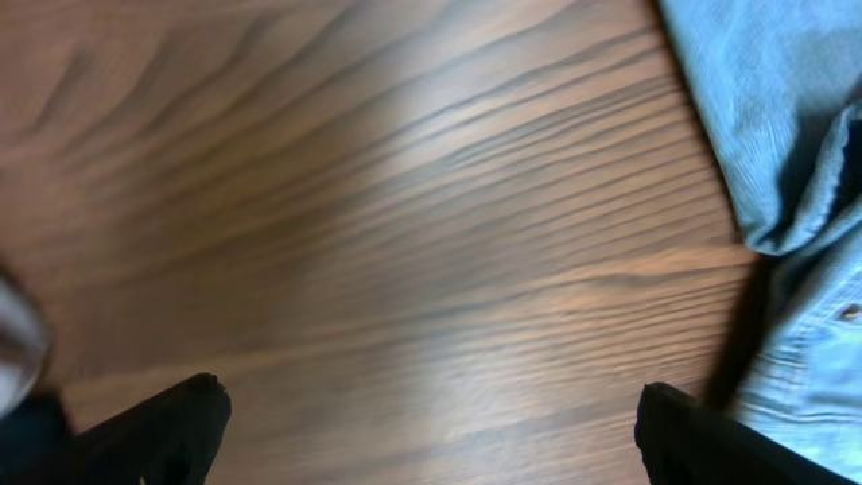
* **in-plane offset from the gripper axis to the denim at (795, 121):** right by 15.8 cm; up by 3.7 cm
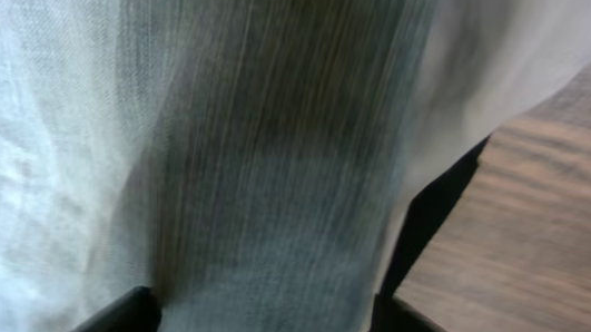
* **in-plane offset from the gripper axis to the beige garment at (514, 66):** right by 6.0 cm; up by 5.9 cm
